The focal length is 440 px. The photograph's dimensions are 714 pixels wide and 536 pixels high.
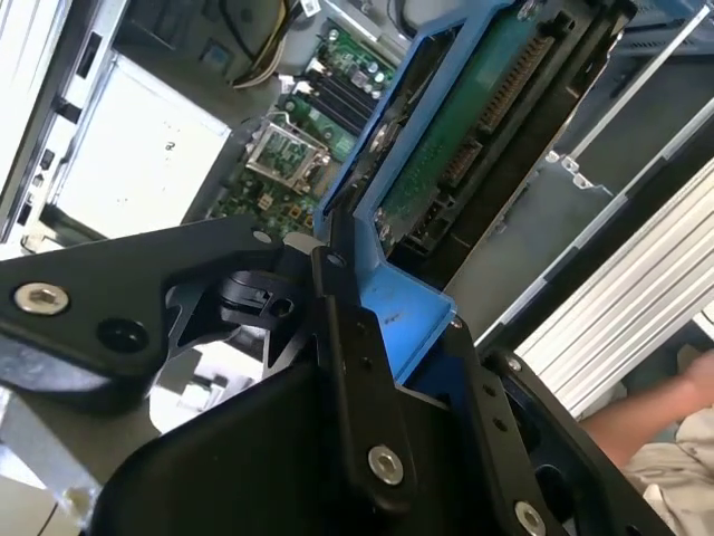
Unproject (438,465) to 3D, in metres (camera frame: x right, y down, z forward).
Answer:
(0.015, 0.035, 0.078)

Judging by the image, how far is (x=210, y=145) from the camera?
285mm

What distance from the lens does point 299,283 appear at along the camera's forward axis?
11.0cm

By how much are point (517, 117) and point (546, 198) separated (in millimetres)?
310

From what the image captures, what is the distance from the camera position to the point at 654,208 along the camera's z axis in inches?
11.46

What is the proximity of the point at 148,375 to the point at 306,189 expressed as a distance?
0.388m

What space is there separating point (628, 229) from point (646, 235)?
9.33 inches

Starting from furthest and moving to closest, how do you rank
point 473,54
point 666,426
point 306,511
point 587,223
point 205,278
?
1. point 666,426
2. point 587,223
3. point 473,54
4. point 205,278
5. point 306,511

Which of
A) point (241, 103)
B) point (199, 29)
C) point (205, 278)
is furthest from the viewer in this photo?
point (199, 29)

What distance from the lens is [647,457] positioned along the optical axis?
0.777 meters

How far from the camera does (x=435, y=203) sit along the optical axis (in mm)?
132

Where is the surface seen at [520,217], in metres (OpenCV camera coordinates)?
(0.159, -0.048, 0.426)

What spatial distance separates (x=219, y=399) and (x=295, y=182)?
302mm

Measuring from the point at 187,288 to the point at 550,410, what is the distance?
86mm

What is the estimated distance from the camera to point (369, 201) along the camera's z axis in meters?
0.154

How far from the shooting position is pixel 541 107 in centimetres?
12.2

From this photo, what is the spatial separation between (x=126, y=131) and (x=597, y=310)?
0.525 meters

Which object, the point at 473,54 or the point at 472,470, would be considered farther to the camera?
the point at 473,54

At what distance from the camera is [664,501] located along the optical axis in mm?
734

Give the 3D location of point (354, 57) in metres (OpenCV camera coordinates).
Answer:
(-0.002, -0.187, 0.392)

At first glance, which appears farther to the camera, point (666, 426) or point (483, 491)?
point (666, 426)

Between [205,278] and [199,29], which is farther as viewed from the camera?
[199,29]

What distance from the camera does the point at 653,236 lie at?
0.489 metres
